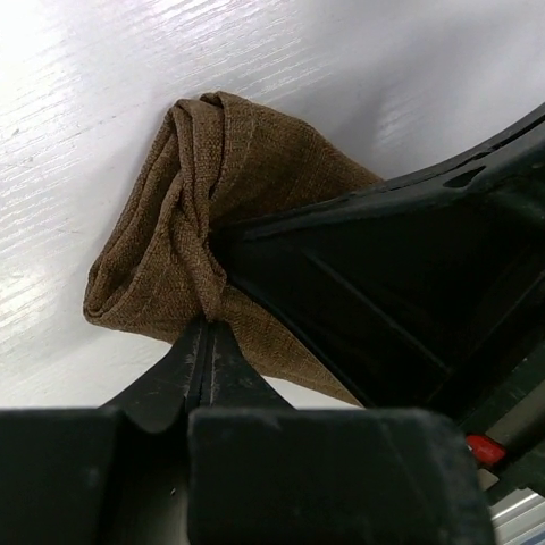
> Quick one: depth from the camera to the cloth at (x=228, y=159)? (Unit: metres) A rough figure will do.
0.14
